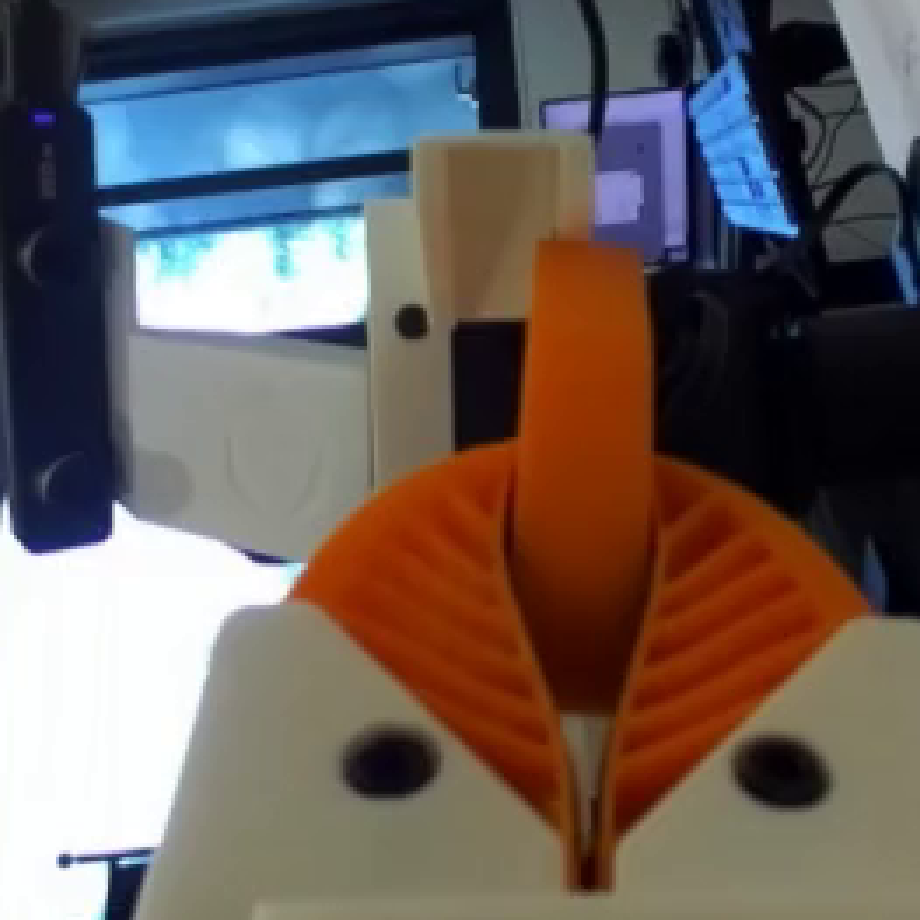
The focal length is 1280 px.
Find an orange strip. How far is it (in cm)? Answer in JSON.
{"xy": [585, 425], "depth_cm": 14.9}
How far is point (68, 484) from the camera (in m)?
0.360
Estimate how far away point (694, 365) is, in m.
0.393
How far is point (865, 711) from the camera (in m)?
0.121
